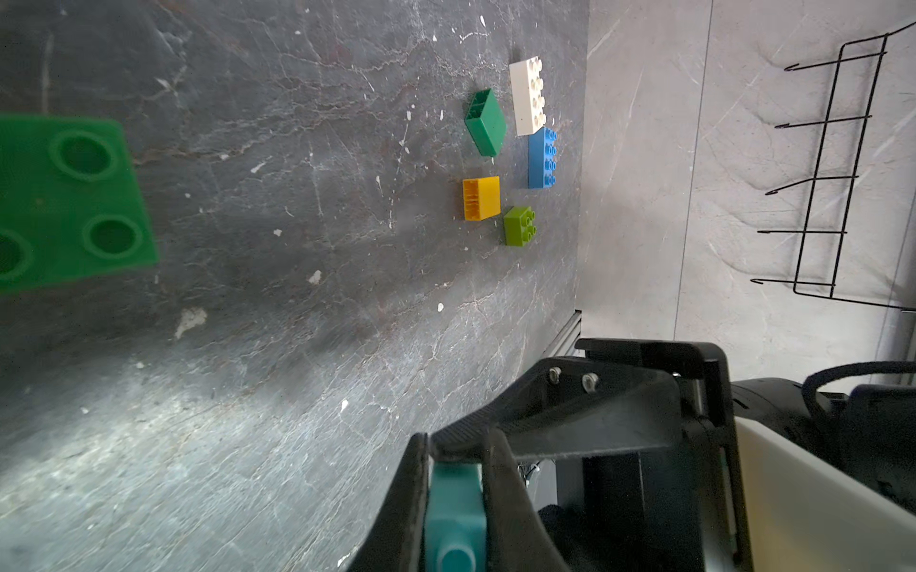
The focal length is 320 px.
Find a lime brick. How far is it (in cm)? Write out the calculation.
Position in the image: (518, 226)
Edges: (520, 206), (520, 246)
Size in pixels = 246 - 206 = 40 px
True size ≈ 4.0 cm
Distance = focal length · true size / size in pixels = 320 · 4.0 / 40 = 32.0 cm
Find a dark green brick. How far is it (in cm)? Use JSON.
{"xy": [486, 120], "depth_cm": 25.8}
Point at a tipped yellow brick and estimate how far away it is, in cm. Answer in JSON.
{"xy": [480, 199], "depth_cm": 26.1}
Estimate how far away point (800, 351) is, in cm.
52.0
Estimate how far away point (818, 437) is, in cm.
13.5
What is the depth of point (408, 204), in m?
0.212
